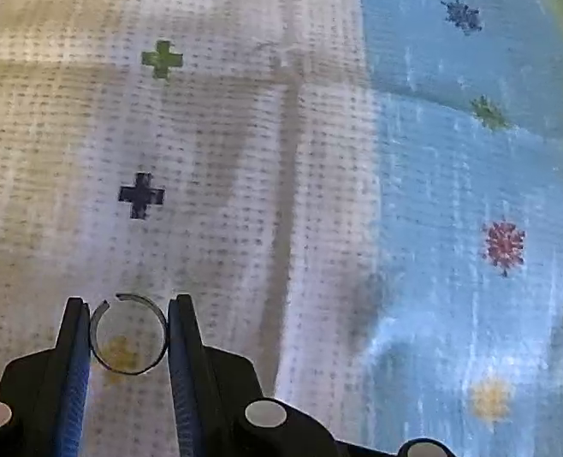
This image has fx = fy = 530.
Query: Of the point at (79, 239) and the point at (512, 80), which one is farther from the camera? Answer in a sentence.
Result: For the point at (512, 80) versus the point at (79, 239), the deeper object is the point at (512, 80).
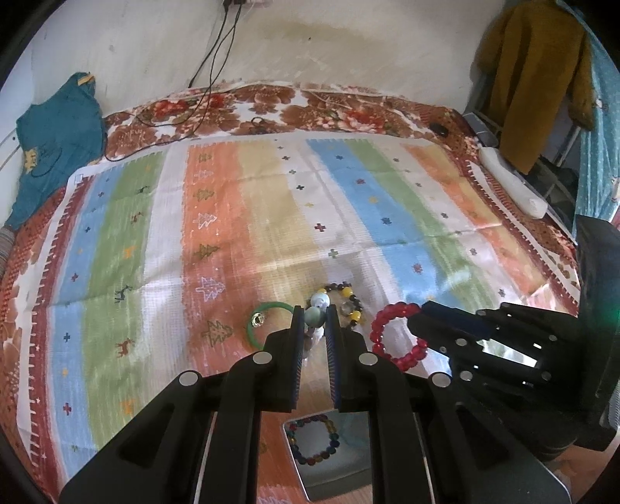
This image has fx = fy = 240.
Query: Of the point at (174, 290) and the point at (493, 187), which one is farther from the camera? Answer in a sentence.
Result: For the point at (493, 187) versus the point at (174, 290), the deeper object is the point at (493, 187).
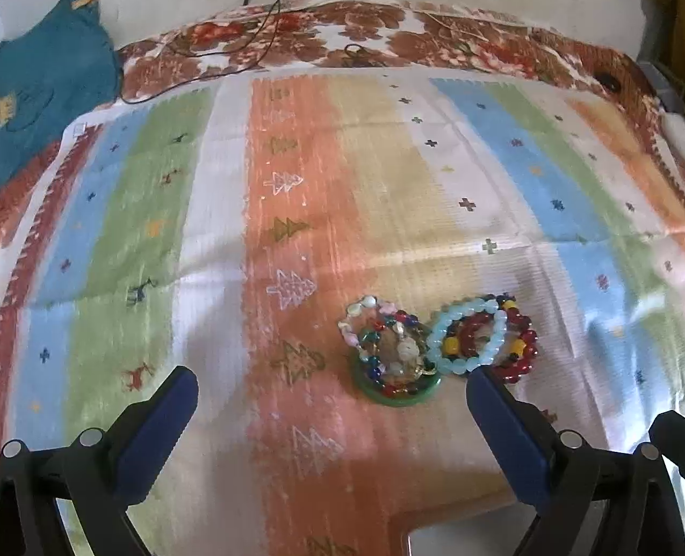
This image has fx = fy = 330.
Query: Of the point at (184, 68) and the point at (559, 231), which one is farther from the camera? Answer in a sentence.
Result: For the point at (559, 231) versus the point at (184, 68), the deeper object is the point at (184, 68).
